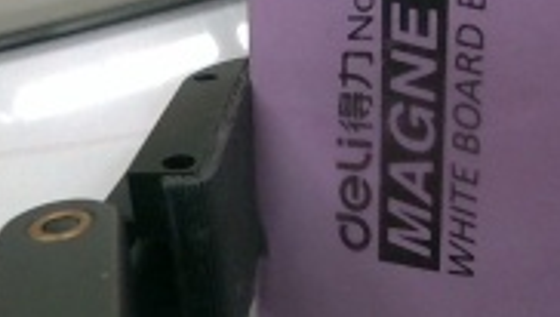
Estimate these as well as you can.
The distance from the camera to the spot at pixel column 533, row 100 comes out to 3.1 inches.
In this photo, of the spot at pixel column 13, row 253 and the spot at pixel column 50, row 186, the more distant one is the spot at pixel column 50, row 186.
The additional distance from the camera to the spot at pixel column 115, row 84, beyond the eraser at column 460, row 161, is 1.3 inches.
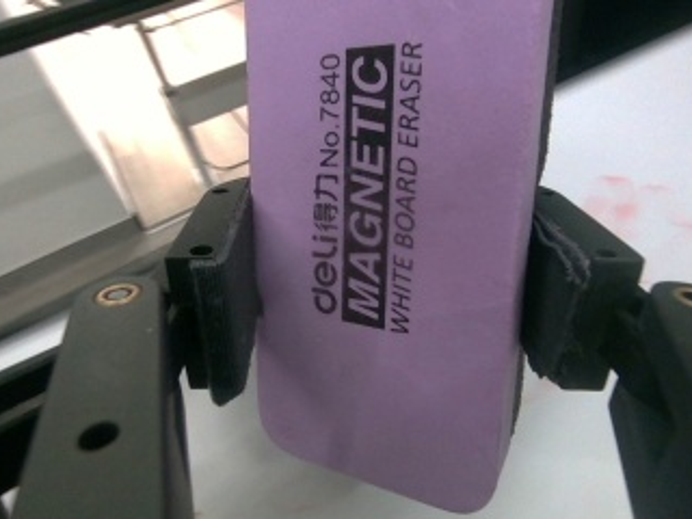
The distance from the camera to the spot at pixel column 111, row 321 comes out to 2.8 inches.
In this photo, of the purple whiteboard eraser at column 398, row 238 and the spot at pixel column 65, row 158, the more distant one is the spot at pixel column 65, row 158.
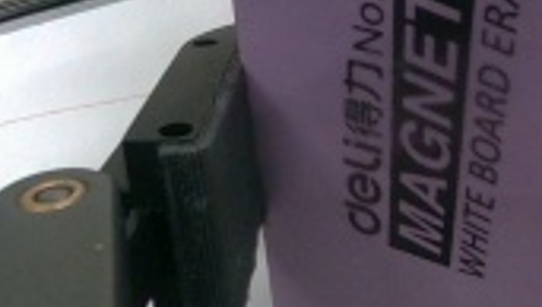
The distance from the camera to the purple eraser at column 470, row 64 comes out to 3.1 inches.
In this photo, of the spot at pixel column 337, row 125 and the spot at pixel column 11, row 80, the more distant one is the spot at pixel column 11, row 80.
